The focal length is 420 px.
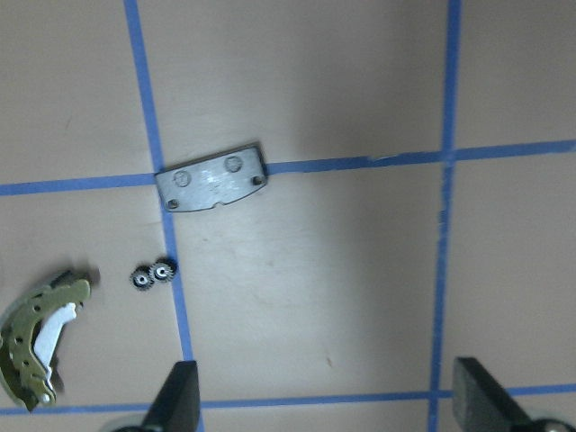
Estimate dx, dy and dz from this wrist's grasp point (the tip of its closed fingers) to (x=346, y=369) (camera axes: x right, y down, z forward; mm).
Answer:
(43, 92, 251)

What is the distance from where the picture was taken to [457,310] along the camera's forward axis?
0.39 m

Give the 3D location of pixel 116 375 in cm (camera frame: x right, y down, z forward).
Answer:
(-17.5, 15.9, 42.0)

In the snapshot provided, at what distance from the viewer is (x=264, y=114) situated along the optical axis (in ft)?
1.11

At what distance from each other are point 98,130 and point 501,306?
1.275 ft

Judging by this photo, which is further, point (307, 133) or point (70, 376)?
point (70, 376)

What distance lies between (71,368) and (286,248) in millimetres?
253

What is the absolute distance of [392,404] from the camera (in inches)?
16.61

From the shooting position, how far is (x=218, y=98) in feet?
1.10

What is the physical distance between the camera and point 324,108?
335 millimetres

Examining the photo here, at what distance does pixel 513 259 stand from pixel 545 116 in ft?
0.41

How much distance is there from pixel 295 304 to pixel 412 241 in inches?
4.78

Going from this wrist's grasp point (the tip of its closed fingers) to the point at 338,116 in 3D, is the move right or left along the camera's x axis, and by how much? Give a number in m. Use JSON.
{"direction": "right", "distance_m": 0.027}

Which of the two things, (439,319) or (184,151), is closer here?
(184,151)

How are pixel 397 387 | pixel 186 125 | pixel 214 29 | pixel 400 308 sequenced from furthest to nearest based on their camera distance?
pixel 397 387, pixel 400 308, pixel 186 125, pixel 214 29

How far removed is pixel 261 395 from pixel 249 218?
189 millimetres

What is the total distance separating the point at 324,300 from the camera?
15.30 inches

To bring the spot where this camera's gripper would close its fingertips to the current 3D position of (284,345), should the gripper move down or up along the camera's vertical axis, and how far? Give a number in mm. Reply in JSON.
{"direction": "down", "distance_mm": 66}

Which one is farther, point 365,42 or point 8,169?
point 8,169

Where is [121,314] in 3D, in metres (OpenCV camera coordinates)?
(-0.161, 0.092, 0.398)

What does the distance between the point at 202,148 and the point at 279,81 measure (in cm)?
8.3

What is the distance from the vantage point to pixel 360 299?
0.39 meters

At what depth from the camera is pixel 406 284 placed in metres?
0.38

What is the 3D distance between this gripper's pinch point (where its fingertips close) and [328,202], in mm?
212

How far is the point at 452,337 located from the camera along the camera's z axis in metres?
0.40

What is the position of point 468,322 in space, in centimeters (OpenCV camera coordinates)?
(16.7, 9.9, 39.2)

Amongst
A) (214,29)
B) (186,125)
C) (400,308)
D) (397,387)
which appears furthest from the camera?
(397,387)
